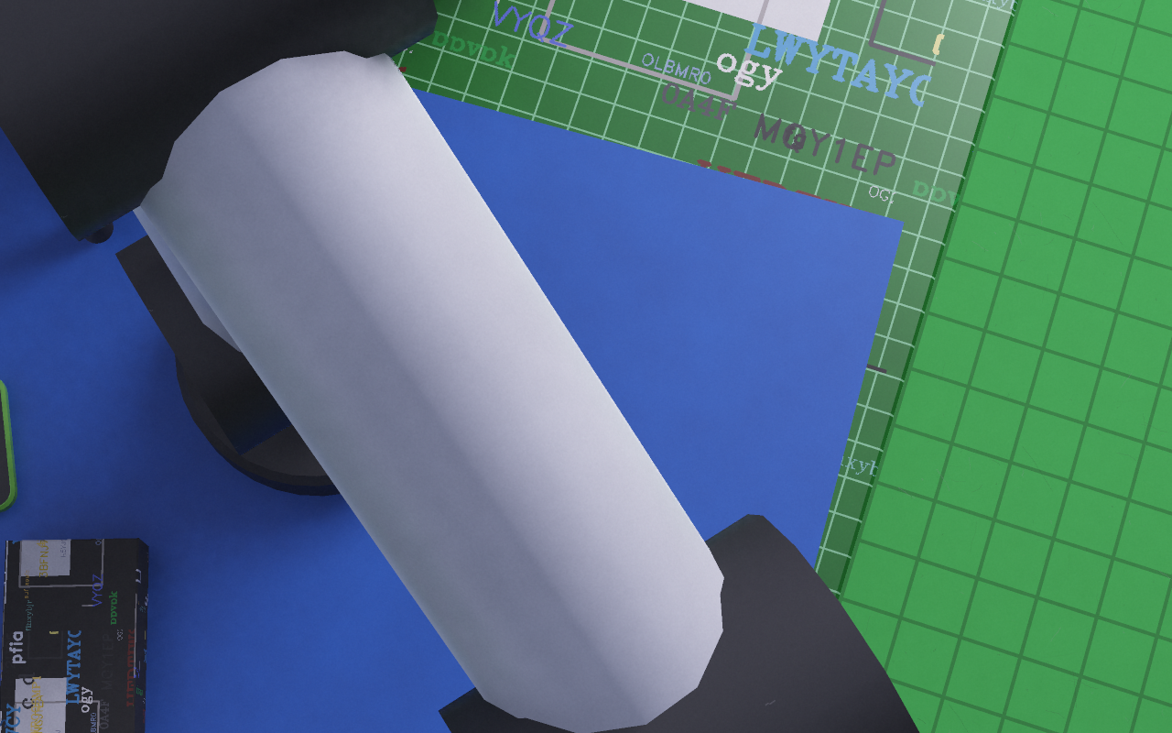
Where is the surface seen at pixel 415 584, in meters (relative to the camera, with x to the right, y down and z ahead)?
(-0.047, 0.060, 0.632)

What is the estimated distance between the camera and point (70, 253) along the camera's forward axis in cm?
112.8

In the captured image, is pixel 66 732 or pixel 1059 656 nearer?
pixel 66 732

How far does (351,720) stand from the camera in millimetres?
1077

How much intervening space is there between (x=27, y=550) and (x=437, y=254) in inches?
20.99

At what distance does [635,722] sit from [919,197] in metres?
0.57

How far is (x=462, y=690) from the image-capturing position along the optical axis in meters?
1.08

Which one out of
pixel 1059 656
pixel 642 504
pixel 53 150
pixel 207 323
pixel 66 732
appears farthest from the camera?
pixel 1059 656

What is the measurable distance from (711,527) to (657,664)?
47.6cm

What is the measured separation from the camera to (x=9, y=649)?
1055 mm

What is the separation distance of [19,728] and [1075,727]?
41.08 inches

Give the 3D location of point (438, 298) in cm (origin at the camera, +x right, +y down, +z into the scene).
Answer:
(-3.9, -1.8, 59.4)

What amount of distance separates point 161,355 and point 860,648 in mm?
568

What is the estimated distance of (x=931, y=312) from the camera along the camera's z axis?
6.315ft

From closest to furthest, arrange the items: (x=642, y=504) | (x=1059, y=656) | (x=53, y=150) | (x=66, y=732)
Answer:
(x=53, y=150), (x=642, y=504), (x=66, y=732), (x=1059, y=656)

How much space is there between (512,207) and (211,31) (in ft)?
1.90

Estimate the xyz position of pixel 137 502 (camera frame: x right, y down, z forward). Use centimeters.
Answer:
(-21.7, 6.6, 110.0)

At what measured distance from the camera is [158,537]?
3.596 ft

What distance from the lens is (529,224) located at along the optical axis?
3.720 ft

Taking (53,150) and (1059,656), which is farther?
(1059,656)

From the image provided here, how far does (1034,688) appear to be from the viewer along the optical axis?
185.4 centimetres

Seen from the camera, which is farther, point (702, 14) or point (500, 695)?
point (702, 14)

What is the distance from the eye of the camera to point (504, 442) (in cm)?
60.4
